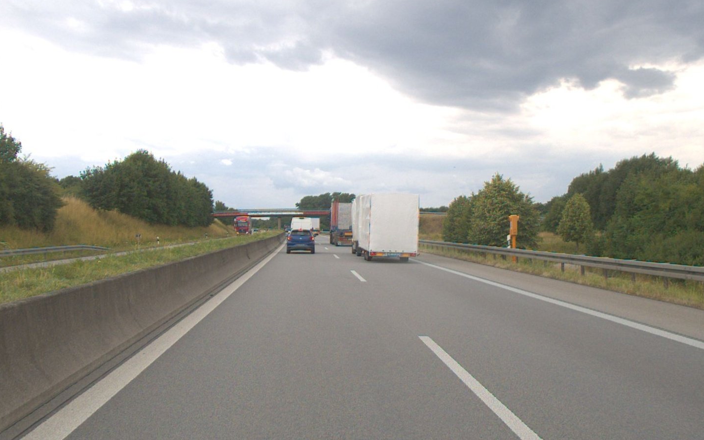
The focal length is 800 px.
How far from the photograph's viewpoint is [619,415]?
6.76 metres

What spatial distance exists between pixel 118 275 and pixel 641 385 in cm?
700

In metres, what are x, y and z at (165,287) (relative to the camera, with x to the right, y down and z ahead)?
(-3.22, 1.12, 13.68)

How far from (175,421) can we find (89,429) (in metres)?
0.66

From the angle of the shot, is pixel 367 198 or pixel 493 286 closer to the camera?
pixel 493 286

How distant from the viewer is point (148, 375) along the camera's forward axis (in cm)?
826

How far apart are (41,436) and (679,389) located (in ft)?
19.1

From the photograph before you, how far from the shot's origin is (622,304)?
16942 mm

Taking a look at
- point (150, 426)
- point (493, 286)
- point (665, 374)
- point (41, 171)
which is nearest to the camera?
point (150, 426)

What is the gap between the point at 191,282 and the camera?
16.6 meters

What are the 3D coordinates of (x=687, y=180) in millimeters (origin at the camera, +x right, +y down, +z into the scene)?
(29946, -3309, 71954)

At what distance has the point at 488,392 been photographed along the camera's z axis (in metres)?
7.58

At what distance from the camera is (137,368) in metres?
8.56

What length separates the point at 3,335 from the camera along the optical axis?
6453 mm

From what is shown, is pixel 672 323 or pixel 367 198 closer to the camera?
pixel 672 323

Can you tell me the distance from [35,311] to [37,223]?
58.4 m

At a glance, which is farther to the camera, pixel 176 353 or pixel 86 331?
pixel 176 353

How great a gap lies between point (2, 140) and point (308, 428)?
5900cm

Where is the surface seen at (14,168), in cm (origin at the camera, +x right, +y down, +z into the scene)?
(-2542, -366, 5922)

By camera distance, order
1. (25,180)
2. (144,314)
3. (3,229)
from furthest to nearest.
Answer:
(25,180) > (3,229) > (144,314)

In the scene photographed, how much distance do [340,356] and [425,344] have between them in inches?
60.8

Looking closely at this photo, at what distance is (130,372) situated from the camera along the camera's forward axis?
833 cm

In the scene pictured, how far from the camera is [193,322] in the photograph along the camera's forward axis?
12.9 metres
